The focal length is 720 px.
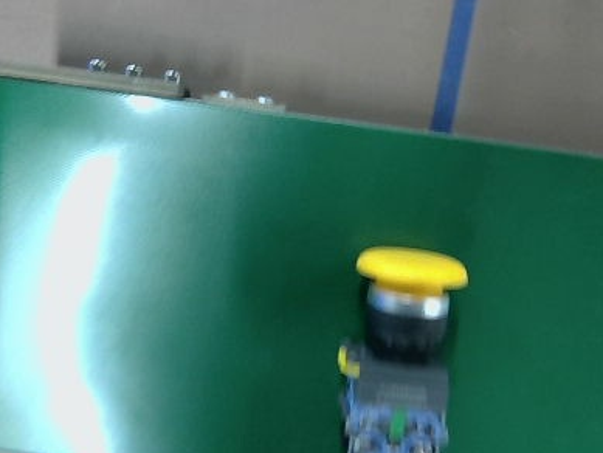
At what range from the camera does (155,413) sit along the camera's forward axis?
0.283 meters

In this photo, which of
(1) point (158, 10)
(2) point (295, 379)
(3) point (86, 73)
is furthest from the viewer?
(1) point (158, 10)

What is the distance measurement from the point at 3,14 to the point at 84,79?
0.095m

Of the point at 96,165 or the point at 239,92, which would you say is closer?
the point at 96,165

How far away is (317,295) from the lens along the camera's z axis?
28.2 centimetres

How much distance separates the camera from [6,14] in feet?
1.077

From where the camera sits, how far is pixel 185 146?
272mm

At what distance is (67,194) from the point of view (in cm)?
27.2

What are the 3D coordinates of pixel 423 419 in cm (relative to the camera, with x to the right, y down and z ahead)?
(4.6, 7.3, 27.1)

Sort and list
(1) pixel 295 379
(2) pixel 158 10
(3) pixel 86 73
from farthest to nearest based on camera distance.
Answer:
(2) pixel 158 10
(1) pixel 295 379
(3) pixel 86 73

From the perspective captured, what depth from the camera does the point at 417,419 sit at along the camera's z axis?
27.1 centimetres

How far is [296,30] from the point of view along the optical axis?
13.18 inches

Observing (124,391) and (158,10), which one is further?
(158,10)

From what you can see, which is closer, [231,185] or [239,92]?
[231,185]

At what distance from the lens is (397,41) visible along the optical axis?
1.107ft

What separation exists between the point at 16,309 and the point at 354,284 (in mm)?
133

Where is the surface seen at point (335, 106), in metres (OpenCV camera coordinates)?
(0.016, -0.056, 0.339)

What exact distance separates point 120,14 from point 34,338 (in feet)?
0.502

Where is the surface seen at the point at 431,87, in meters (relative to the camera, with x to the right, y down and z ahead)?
(0.060, -0.064, 0.341)

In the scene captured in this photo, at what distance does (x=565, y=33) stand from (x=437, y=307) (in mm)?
154

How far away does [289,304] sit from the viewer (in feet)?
0.924

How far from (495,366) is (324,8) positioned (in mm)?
175

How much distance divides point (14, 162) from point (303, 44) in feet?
0.463
